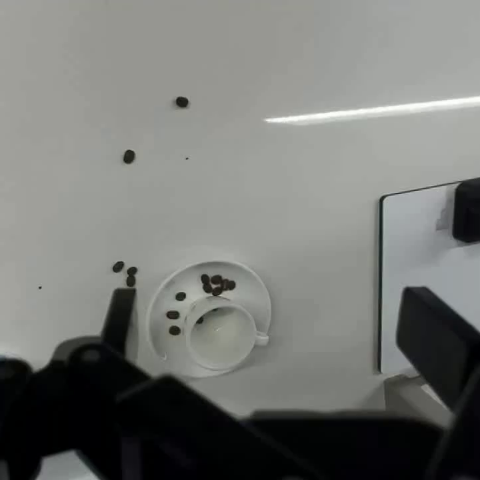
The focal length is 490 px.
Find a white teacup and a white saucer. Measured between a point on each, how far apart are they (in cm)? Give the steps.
White teacup: at (224, 335), depth ≈ 47.3 cm
White saucer: at (251, 294), depth ≈ 46.7 cm
Offset across the image ≈ 4.8 cm
Depth offset = 47.3 - 46.7 = 0.6 cm
Straight-line distance = √(offset across the image² + depth offset²) = √(4.8² + 0.6²) = 4.8 cm
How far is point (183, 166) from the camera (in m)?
0.423
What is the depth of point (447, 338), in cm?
13.2
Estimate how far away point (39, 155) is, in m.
0.396
